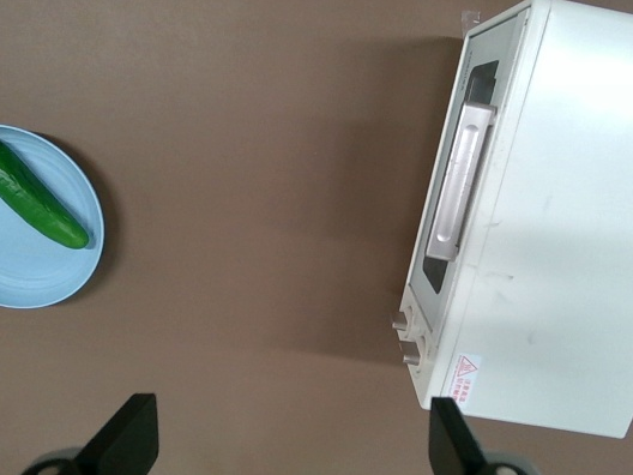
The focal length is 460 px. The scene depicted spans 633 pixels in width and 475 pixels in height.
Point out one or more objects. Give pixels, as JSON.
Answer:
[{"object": "oven door", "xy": [435, 264]}]

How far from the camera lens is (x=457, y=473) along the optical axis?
0.11 meters

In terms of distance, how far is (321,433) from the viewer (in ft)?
2.21

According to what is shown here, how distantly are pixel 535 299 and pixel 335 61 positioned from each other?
1.107ft

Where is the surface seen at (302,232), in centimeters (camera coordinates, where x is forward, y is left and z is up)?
(58.9, 1.7, 0.7)

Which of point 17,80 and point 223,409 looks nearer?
point 17,80

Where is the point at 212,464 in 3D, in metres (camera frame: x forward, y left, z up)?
(0.687, 0.154, -0.338)

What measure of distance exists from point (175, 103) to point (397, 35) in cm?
26.9

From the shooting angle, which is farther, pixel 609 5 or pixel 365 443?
pixel 365 443

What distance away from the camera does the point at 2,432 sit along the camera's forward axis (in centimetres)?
67.0

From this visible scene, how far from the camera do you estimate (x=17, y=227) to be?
0.58m

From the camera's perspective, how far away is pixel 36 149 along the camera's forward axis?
1.807ft

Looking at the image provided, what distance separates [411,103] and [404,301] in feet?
0.79

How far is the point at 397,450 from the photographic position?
0.68 meters

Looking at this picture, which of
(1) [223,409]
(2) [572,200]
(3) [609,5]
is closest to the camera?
(2) [572,200]

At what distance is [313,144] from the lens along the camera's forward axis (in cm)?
55.9

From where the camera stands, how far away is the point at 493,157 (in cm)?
36.0

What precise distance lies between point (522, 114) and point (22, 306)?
61.3 centimetres
